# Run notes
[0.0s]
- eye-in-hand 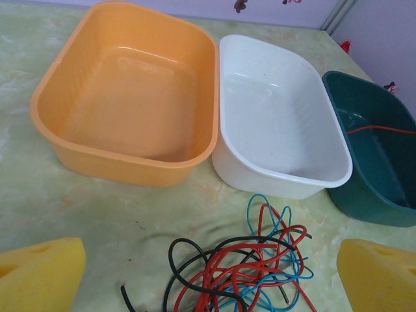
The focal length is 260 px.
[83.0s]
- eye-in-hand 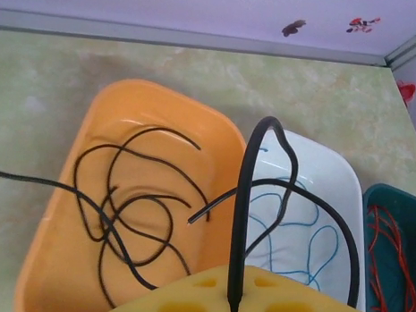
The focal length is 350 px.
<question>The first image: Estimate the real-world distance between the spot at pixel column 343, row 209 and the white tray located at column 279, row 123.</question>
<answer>roughly 15.0cm</answer>
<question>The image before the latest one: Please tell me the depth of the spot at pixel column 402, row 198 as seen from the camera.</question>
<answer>Close to 37.9cm.</answer>
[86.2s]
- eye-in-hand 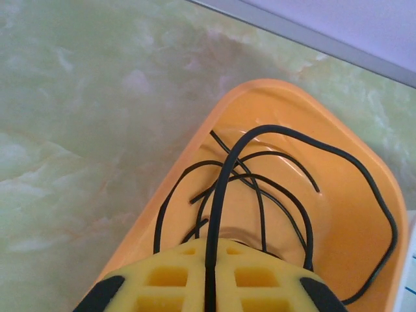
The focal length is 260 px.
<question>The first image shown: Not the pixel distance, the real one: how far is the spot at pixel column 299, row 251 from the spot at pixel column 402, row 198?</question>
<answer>Roughly 23.0cm in a straight line.</answer>
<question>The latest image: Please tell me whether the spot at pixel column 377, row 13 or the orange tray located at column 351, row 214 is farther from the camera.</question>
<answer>I think the spot at pixel column 377, row 13.</answer>
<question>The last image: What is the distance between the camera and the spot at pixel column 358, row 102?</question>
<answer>It's about 27.5cm away.</answer>
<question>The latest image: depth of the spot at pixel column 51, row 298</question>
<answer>Roughly 15.3cm.</answer>
